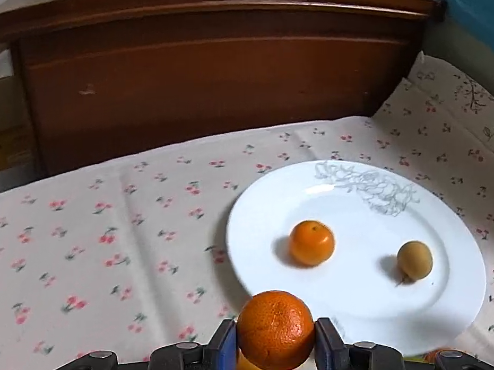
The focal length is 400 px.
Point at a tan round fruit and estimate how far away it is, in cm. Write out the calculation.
Pixel: (415, 255)
Endpoints: (414, 240), (414, 280)
Size in the image = 280 - 240 = 40 px
Physical size ≈ 2.9 cm
Depth = focal length · physical size / size in the image = 400 · 2.9 / 40 = 29.0 cm
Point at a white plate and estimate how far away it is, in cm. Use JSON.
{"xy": [374, 210], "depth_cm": 34.0}
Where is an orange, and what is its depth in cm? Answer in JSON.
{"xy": [274, 325], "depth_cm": 13.7}
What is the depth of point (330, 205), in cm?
33.6
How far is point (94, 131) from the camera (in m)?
0.362
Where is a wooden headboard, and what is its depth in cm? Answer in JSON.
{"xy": [230, 47], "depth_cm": 35.6}
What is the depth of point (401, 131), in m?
0.446
